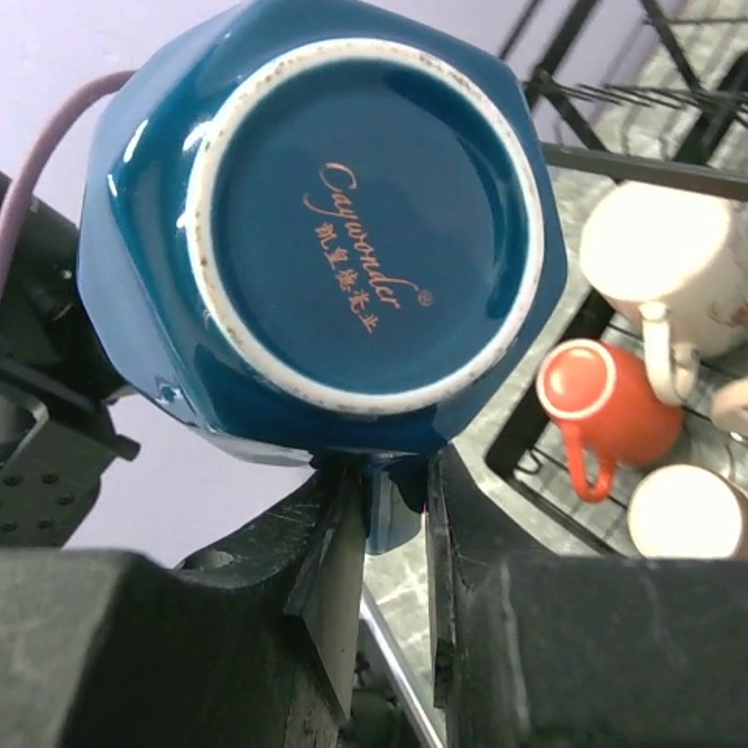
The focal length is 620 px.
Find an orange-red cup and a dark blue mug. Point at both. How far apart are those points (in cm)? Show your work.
Orange-red cup: pixel (591, 385), depth ≈ 41.0 cm
Dark blue mug: pixel (321, 261), depth ≈ 9.6 cm
Difference across the image ≈ 13.3 cm
Depth difference = 41.0 − 9.6 = 31.4 cm
Distance = √(difference across the image² + depth difference²) = √(13.3² + 31.4²) = 34.1 cm
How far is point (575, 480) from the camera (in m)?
0.44
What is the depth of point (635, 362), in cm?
42.3
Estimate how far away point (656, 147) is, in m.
0.60
